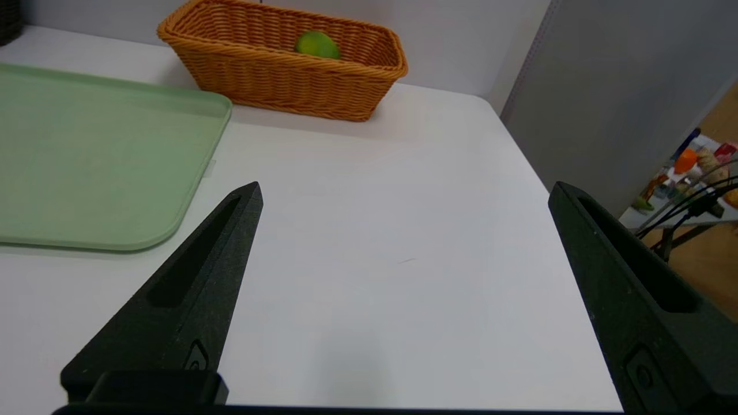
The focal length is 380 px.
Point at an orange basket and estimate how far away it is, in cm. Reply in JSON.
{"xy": [287, 87], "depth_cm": 46.3}
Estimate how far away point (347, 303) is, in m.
0.29
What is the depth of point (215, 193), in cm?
35.1
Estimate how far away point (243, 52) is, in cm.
41.1
